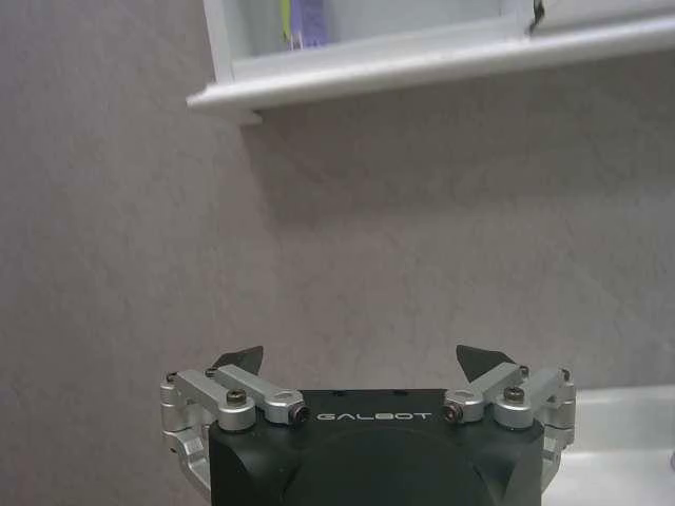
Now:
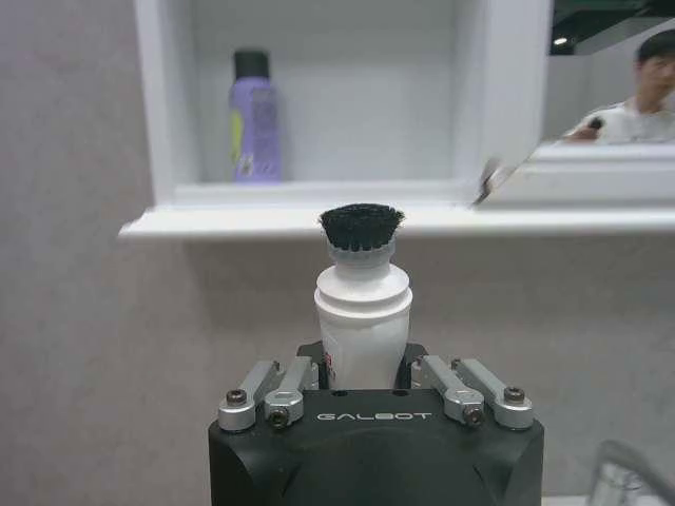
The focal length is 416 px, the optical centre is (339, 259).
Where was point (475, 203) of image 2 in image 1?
[528, 30]
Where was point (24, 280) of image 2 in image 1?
[108, 199]
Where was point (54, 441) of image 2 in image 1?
[144, 350]
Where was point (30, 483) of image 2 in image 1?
[128, 391]
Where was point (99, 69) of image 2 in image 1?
out of view
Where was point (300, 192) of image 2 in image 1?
[350, 48]
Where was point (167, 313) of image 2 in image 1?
[234, 217]
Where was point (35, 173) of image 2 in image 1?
[110, 96]
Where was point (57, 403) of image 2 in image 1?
[144, 313]
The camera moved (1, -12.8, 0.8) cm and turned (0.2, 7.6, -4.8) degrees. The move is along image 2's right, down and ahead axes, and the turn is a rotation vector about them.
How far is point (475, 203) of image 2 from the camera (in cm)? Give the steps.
Same point in image 1: (528, 30)
Lens distortion: small
Corrected for the turn = (528, 30) rotated by (-0.2, -7.6, 4.8) degrees = (482, 57)
Parallax in y = 57 − 203 = -146 px
Pixels from centre = 57 − 259 = -202 px
Depth = (focal length × move down − pixels from centre × move ahead) ÷ parallax = (416 × (-12.8) − (-202) × 0.8) ÷ (-146) = (-5324.8 − (-161.6)) ÷ (-146) = -5163.2 ÷ (-146) = 35.4 cm
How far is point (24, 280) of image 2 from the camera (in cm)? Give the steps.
Same point in image 1: (108, 199)
Lens distortion: small
Corrected for the turn = (108, 199) rotated by (-0.2, -7.6, 4.8) degrees = (36, 172)
Parallax in y = 172 − 280 = -108 px
Pixels from centre = 172 − 259 = -87 px
Depth = (focal length × move down − pixels from centre × move ahead) ÷ parallax = (416 × (-12.8) − (-87) × 0.8) ÷ (-108) = (-5324.8 − (-69.6)) ÷ (-108) = -5255.2 ÷ (-108) = 48.7 cm
